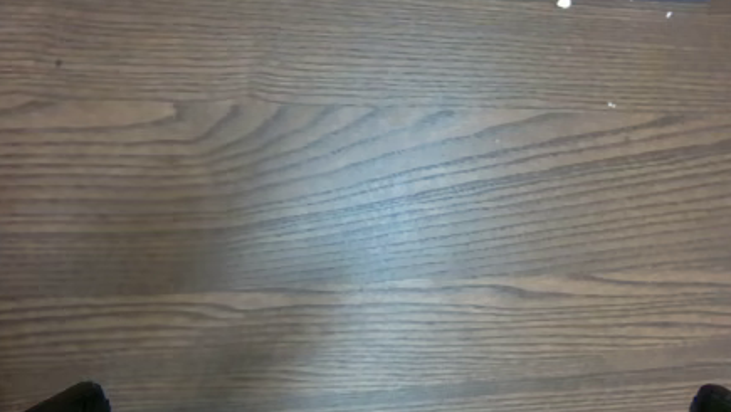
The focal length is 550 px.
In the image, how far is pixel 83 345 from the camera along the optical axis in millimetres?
339

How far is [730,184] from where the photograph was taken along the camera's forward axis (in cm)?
41.5

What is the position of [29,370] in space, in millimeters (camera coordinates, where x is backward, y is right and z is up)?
(-334, -203, -100)

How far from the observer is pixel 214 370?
0.349 metres

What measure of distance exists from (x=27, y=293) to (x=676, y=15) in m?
0.499

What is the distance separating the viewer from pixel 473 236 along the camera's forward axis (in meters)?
0.381

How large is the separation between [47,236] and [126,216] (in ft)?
0.155

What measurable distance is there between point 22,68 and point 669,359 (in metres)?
0.487

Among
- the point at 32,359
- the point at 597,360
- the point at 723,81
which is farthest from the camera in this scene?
the point at 723,81

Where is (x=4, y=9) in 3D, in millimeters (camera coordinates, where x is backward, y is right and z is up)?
(-347, -222, 121)

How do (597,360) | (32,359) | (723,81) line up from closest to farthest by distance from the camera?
(32,359), (597,360), (723,81)

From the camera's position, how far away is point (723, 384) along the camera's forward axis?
403 mm

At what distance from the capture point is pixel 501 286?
382 mm

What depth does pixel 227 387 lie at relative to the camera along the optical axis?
35.0 centimetres

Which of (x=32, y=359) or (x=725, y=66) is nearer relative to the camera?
(x=32, y=359)

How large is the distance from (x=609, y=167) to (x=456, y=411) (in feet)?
0.691

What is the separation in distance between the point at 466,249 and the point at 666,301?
0.164m

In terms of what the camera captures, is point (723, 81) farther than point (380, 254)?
Yes

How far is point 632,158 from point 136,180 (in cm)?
35.1

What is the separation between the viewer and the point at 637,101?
1.339ft

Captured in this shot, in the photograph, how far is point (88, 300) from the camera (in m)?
0.342

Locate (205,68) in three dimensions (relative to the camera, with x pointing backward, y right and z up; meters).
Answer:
(-0.362, -0.103, 0.089)

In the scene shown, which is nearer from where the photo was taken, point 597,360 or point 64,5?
point 64,5
